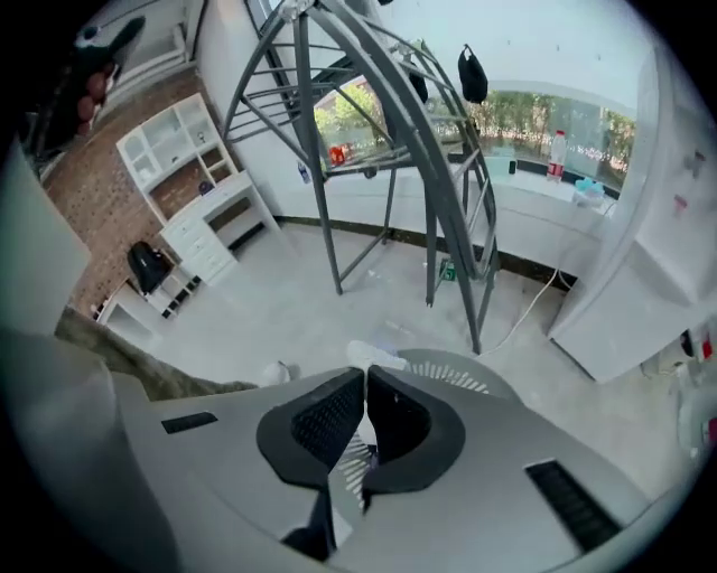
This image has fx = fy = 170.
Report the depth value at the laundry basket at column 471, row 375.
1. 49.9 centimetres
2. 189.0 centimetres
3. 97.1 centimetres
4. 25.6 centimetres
4

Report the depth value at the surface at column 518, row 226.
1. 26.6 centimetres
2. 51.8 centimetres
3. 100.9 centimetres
2

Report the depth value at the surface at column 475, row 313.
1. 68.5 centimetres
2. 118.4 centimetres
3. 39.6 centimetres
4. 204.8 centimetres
3

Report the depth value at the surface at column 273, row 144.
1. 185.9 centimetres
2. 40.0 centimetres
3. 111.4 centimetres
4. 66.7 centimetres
3

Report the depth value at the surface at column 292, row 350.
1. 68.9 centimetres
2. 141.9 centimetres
1

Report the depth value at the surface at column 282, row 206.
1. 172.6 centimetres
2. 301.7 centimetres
1

